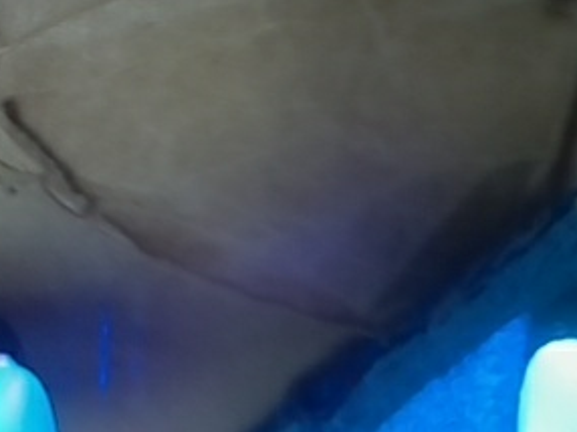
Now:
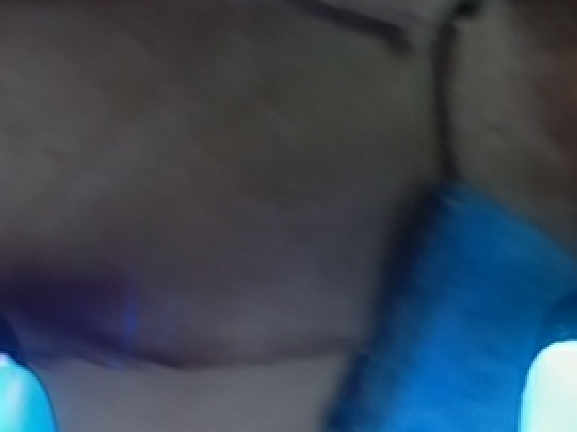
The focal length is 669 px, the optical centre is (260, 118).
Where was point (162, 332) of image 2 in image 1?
[147, 208]
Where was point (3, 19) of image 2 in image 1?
out of view
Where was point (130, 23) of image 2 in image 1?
out of view
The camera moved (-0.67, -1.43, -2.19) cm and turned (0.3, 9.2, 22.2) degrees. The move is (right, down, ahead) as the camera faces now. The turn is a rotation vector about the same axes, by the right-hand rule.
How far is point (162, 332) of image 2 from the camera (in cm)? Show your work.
Match in image 1: (147, 208)
Lens distortion: small
Without the rotation = (147, 208) rotated by (-0.3, -9.2, -22.2) degrees = (81, 273)
Disparity in x = 81 - 162 = -81 px
Pixels from centre = 81 - 260 = -179 px
Depth = (focal length * move right - pixels from centre * move ahead) / disparity = (669 * (-0.67) - (-179) * (-2.19)) / (-81) = (-448.23 - 392.01) / (-81) = -840.24 / (-81) = 10.4 cm
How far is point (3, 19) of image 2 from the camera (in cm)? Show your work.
Match in image 1: out of view, so can't triangulate
Depth by eye ~ 10.4 cm
